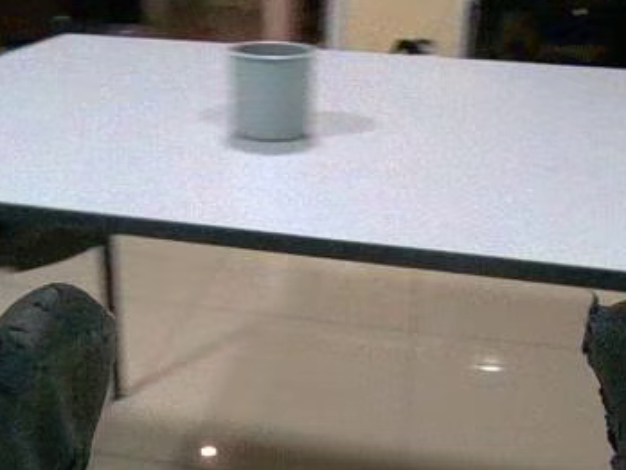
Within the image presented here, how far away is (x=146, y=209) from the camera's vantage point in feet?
1.587

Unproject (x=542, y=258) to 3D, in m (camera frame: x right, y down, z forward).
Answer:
(0.136, 0.014, 0.433)

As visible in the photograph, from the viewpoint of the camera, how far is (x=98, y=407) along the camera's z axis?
0.310 feet

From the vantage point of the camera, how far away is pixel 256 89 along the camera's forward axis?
601mm

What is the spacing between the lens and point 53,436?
77 millimetres

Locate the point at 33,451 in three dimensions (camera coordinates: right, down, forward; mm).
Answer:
(-28, 22, 72)

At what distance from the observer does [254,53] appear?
651 mm

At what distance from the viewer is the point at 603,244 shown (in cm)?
45.4

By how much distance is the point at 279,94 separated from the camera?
23.69 inches

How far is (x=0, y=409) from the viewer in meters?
0.069

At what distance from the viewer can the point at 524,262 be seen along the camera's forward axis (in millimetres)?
431

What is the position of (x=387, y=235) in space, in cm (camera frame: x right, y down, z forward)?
(4.6, 0.0, 45.9)
